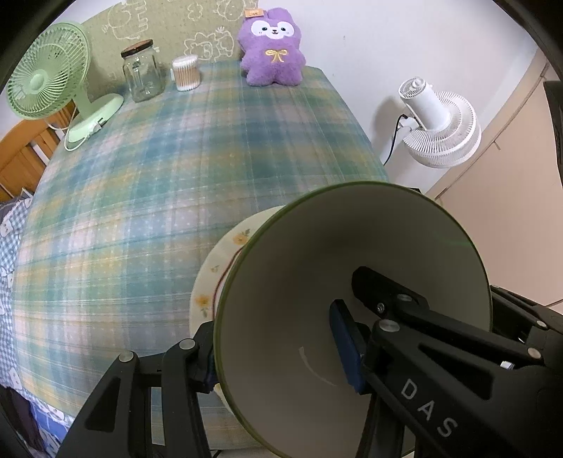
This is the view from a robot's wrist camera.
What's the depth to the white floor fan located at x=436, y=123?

Around 42.2 cm

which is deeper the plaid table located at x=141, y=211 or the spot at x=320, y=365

The plaid table located at x=141, y=211

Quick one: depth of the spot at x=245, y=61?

Around 32.0 cm

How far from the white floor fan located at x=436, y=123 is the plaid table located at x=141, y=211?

Around 70.7 cm

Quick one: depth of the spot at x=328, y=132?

Around 31.6 cm

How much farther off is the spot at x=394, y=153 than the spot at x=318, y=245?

Around 74.0 cm

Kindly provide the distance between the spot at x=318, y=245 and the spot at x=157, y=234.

Around 19.7 cm

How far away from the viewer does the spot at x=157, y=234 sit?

Around 21.9 cm

